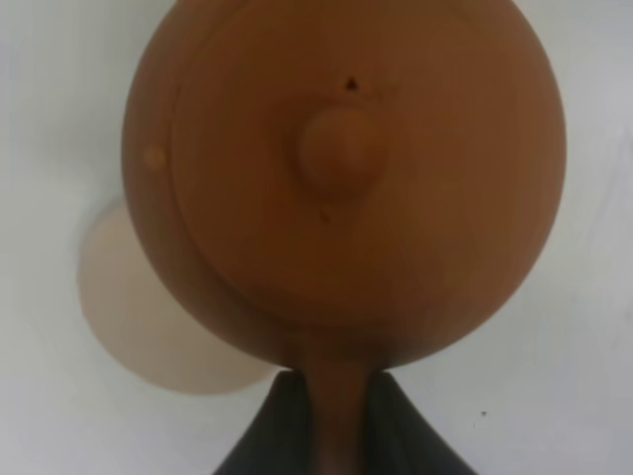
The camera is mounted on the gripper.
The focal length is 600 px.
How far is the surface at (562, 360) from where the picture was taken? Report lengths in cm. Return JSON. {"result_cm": 29.8}
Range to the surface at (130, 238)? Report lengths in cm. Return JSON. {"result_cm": 27.6}
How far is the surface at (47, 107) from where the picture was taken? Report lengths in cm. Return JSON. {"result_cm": 27.3}
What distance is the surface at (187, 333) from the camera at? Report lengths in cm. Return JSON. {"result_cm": 28.7}
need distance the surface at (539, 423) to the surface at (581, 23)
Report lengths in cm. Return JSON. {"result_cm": 19.7}
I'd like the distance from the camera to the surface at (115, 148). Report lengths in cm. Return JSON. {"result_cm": 27.5}
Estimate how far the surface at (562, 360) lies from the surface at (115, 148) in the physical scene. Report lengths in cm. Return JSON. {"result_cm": 23.6}
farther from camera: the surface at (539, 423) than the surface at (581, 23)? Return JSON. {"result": true}
